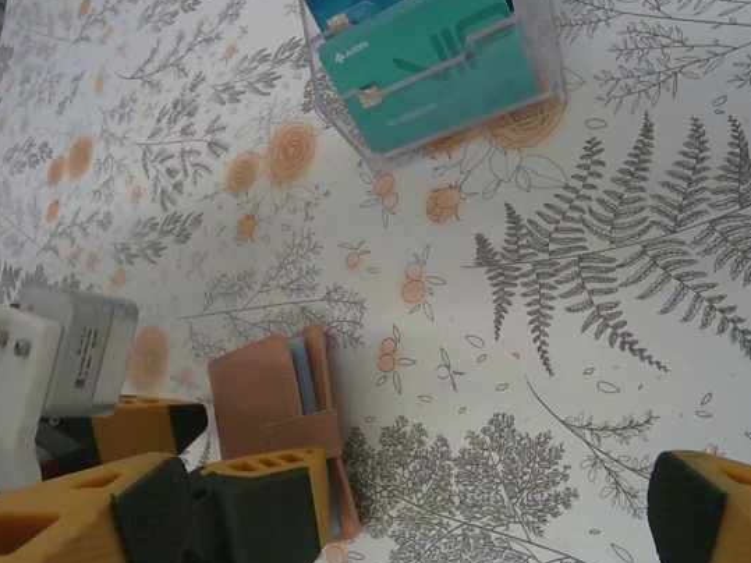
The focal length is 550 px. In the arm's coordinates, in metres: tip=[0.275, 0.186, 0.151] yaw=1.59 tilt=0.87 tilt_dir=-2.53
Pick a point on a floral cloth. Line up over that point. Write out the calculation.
Floral cloth: at (602, 284)
Going straight down, the gripper lands at: (621, 438)
Gap right in the image ≈ -0.002 m
Gap up in the image ≈ 0.059 m
Image right, in the arm's axes = (cos(yaw), sin(yaw)) = (cos(1.59), sin(1.59)) = (-0.019, 1.000)
Image up, in the arm's axes = (-sin(yaw), cos(yaw)) = (-1.000, -0.019)
Move = gap right * image right + gap up * image up = -0.002 * (-0.019, 1.000) + 0.059 * (-1.000, -0.019) = (-0.059, -0.003) m
Target = tip + move = (0.275, 0.186) + (-0.059, -0.003) = (0.216, 0.183) m
Length of the move = sqrt((-0.059)^2 + (-0.003)^2) = 0.059 m
Lined up before the move (within 0.02 m)? 0.059 >= 0.02, so no
